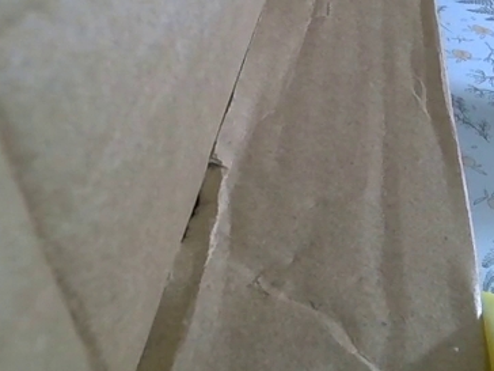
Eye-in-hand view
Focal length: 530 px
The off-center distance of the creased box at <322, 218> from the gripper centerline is 0.002 meters right.
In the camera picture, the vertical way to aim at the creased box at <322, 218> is up.
